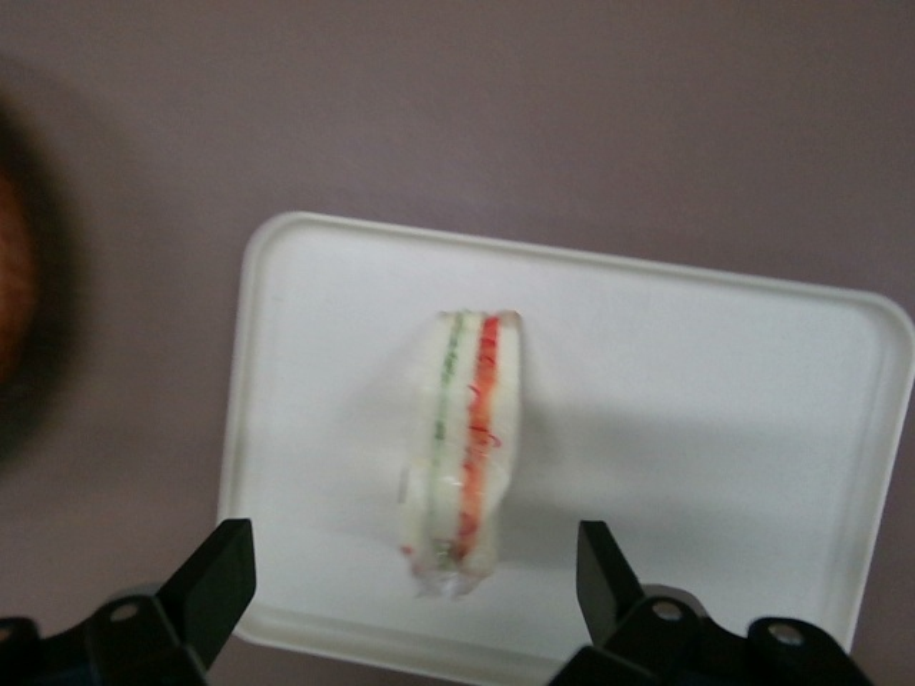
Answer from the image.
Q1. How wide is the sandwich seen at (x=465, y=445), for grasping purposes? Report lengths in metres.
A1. About 0.053m.

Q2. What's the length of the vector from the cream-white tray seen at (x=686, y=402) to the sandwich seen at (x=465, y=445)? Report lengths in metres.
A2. Best guess: 0.142m.

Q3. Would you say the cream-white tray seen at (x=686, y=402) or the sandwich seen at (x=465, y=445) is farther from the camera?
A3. That's the cream-white tray.

